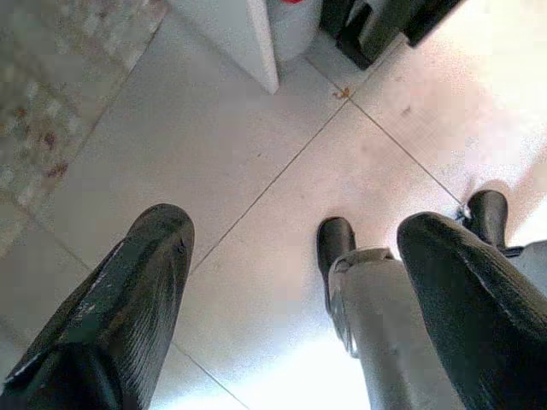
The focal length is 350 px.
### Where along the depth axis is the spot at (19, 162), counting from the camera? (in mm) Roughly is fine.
684 mm

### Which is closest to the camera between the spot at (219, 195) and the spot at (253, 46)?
the spot at (253, 46)

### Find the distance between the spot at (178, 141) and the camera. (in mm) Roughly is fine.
651 mm

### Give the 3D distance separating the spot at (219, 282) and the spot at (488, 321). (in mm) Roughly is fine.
628 mm

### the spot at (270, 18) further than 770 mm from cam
no

